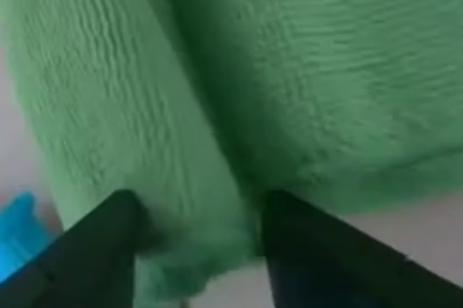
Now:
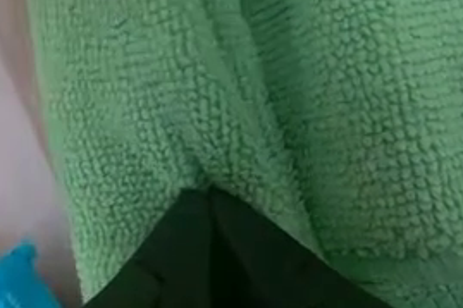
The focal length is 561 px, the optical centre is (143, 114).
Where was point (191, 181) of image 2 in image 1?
moved
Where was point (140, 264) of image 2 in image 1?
on the gripper
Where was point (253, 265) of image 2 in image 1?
on the gripper
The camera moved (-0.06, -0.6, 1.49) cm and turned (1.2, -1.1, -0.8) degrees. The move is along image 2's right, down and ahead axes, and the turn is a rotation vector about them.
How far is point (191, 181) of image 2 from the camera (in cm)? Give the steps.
Match in image 1: it moved, so can't triangulate
Depth by eye ≈ 10.3 cm
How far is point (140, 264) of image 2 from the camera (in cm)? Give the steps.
Match in image 1: it moves with the camera, so can't triangulate
Depth by eye ≈ 7.3 cm
